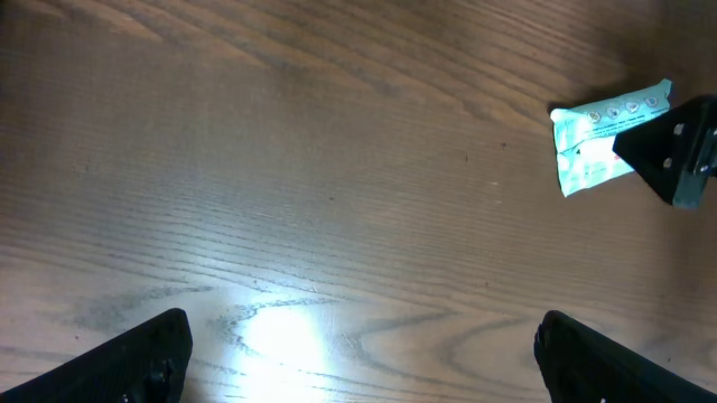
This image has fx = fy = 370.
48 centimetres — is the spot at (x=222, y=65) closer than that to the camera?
Yes
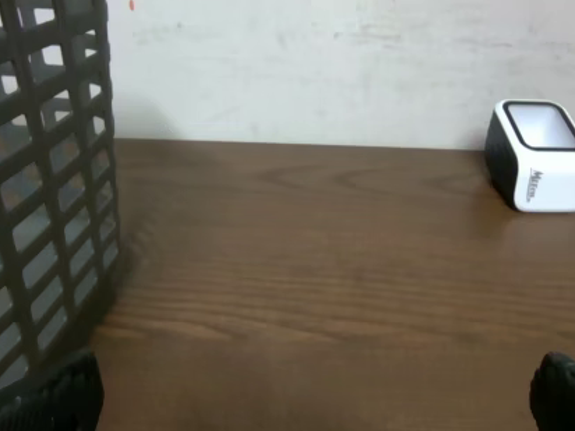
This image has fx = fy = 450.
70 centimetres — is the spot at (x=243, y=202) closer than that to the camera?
Yes
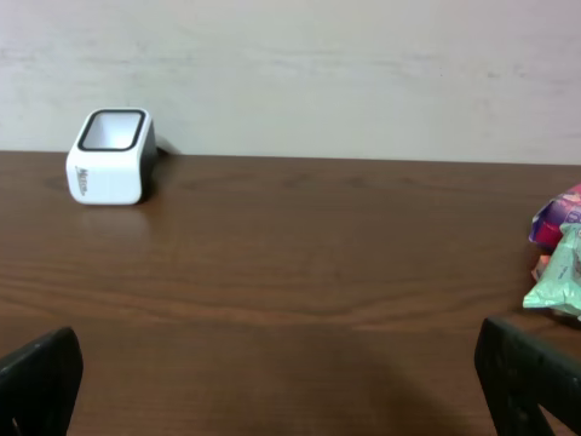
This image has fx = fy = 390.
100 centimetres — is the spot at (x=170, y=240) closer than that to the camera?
Yes
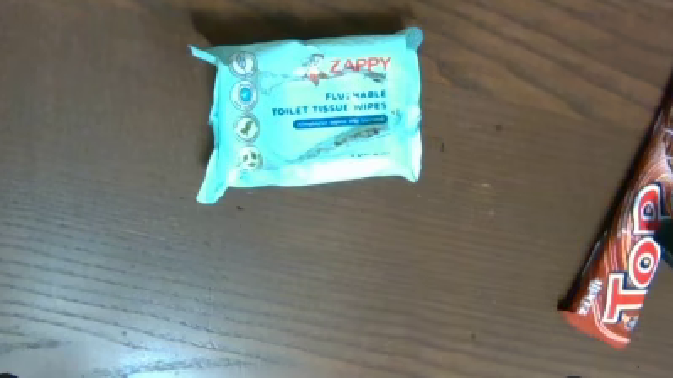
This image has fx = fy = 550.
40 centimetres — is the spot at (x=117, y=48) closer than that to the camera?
Yes
